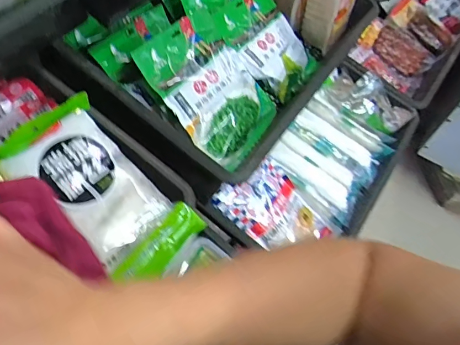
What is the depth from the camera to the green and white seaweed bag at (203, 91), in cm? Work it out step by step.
Edges: (163, 31), (250, 151)
True size parallel to the image plane ≈ 23.9 cm
Size in pixels = √((250 - 163)² + (151 - 31)²) = 148 px
Focal length ≈ 420 px
Depth = focal length · true size / size in pixels = 420 · 23.9 / 148 = 67.8 cm
